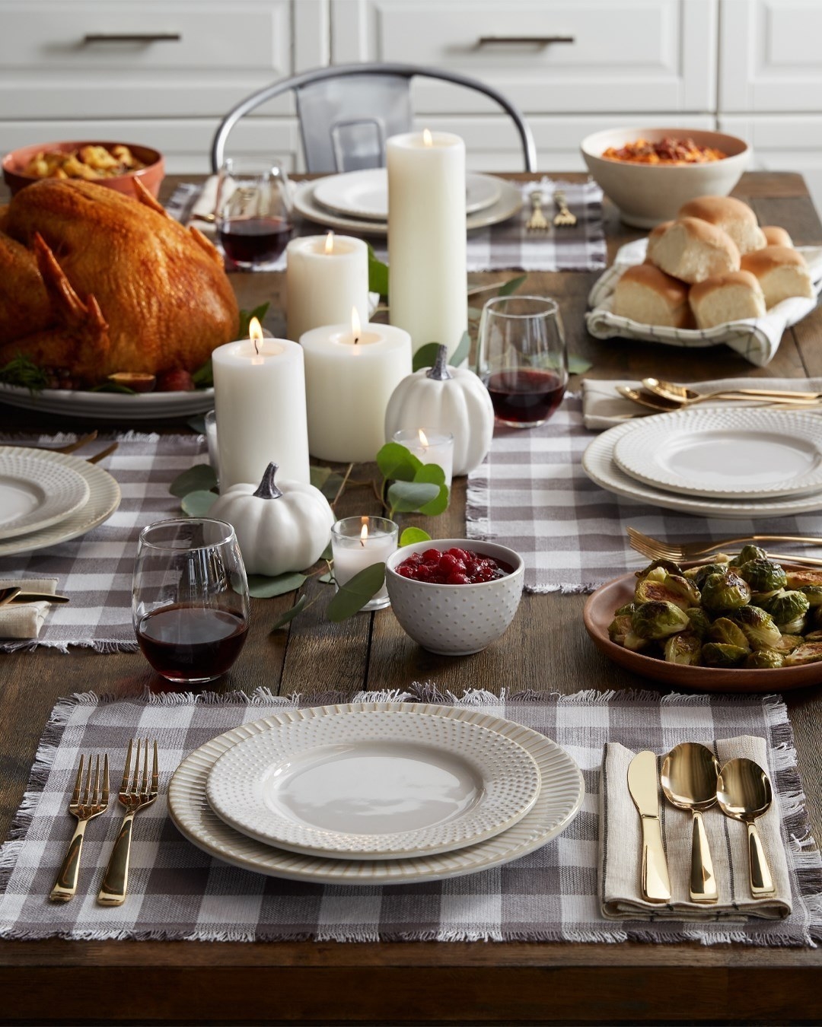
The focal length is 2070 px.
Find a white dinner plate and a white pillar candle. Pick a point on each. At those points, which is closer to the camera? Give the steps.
White dinner plate: pixel (378, 872), depth ≈ 125.2 cm
White pillar candle: pixel (426, 237), depth ≈ 200.2 cm
Comparison: 125.2 < 200.2
Closer to the camera: white dinner plate
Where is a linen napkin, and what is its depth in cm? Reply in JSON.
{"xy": [680, 848], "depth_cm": 129.4}
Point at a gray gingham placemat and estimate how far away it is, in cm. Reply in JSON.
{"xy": [486, 240], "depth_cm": 252.3}
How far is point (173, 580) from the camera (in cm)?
144.9
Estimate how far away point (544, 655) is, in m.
1.52
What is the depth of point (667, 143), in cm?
256.6
